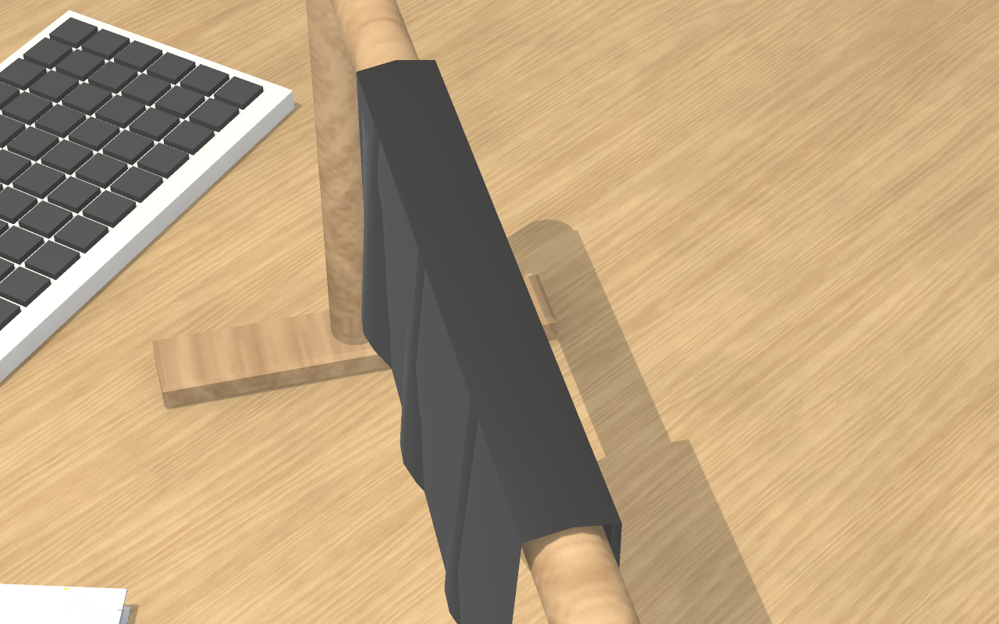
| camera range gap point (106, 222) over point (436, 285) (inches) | 12.9 |
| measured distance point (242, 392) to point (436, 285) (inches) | 11.3 |
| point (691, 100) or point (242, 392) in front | point (242, 392) |
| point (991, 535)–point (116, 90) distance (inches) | 17.2 |
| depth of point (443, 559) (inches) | 22.3 |
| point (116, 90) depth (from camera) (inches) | 36.4 |
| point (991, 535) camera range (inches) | 29.5 |
